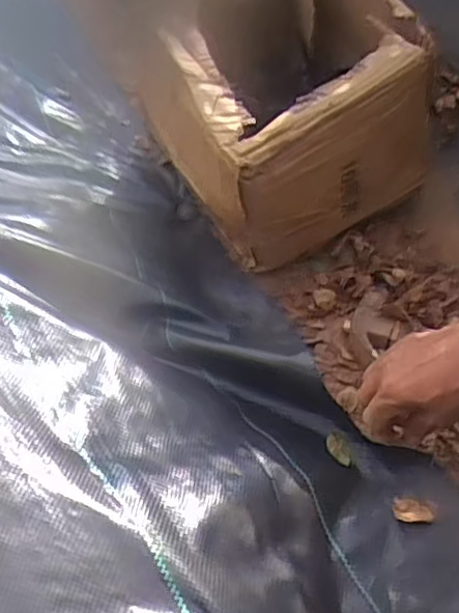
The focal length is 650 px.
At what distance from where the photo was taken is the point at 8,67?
96.8cm

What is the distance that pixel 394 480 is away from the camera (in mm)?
630

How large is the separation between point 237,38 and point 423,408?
1.555ft

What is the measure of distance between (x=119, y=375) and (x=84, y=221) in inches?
8.45

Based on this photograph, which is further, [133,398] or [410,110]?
[410,110]

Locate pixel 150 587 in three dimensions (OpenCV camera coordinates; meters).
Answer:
(-0.058, 0.208, 0.477)

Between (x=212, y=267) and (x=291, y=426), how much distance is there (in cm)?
23.0

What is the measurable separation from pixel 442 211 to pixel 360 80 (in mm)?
231

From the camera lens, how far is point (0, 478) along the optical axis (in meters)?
0.502

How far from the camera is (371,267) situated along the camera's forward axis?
0.786 meters

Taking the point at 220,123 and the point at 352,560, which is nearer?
the point at 352,560

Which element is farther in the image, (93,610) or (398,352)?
(398,352)

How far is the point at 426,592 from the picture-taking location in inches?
22.59

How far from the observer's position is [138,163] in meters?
0.901

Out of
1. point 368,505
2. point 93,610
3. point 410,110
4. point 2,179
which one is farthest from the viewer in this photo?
point 2,179

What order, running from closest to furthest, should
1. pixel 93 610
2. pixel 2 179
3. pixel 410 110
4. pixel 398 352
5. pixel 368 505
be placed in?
pixel 93 610 → pixel 398 352 → pixel 368 505 → pixel 410 110 → pixel 2 179

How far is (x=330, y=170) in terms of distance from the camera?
2.286ft

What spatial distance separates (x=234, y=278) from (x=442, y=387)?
331mm

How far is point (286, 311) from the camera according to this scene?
0.768 metres

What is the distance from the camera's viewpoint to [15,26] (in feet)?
3.337

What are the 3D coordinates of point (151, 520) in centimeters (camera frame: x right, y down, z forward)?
(-6.2, 17.0, 51.5)

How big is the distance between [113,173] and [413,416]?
52.6 cm

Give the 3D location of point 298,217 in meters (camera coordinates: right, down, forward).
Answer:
(0.077, -0.098, 0.723)
